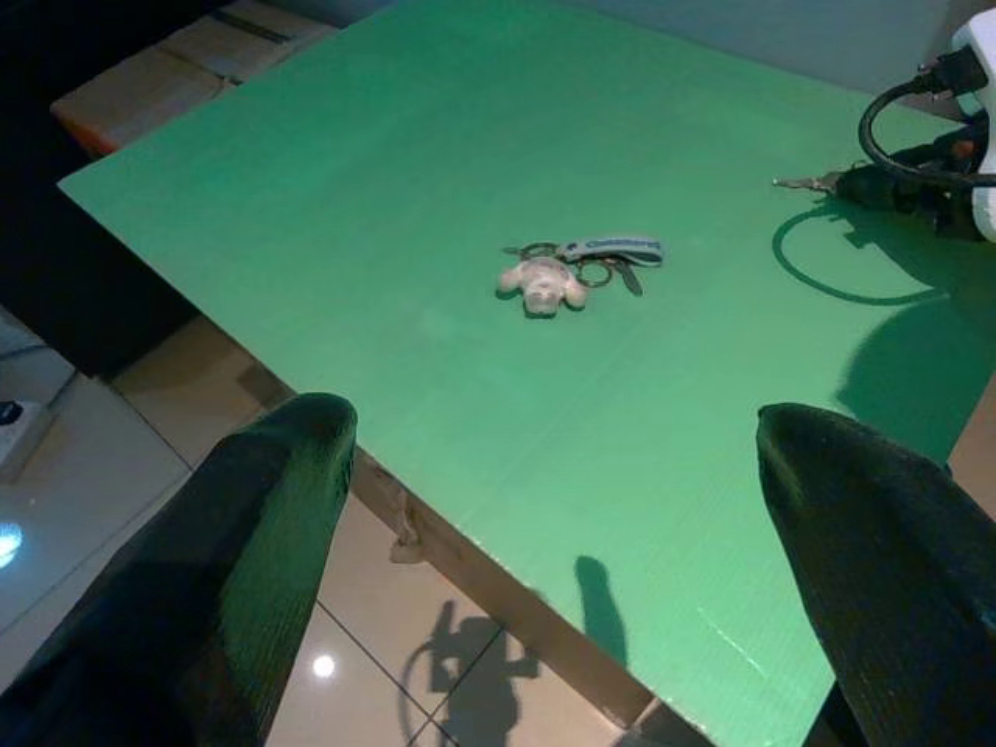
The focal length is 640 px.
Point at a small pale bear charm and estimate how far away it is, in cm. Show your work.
Pixel: (548, 284)
Opposite edges: (525, 307), (566, 266)
Apparent size = √((566 − 525)² + (307 − 266)²) = 58 px
True size ≈ 3.3 cm
Distance from the camera = focal length × true size / apparent size = 640 × 3.3 / 58 = 36.4 cm
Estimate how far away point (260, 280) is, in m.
0.391
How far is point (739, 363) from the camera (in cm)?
33.8
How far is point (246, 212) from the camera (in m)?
0.432
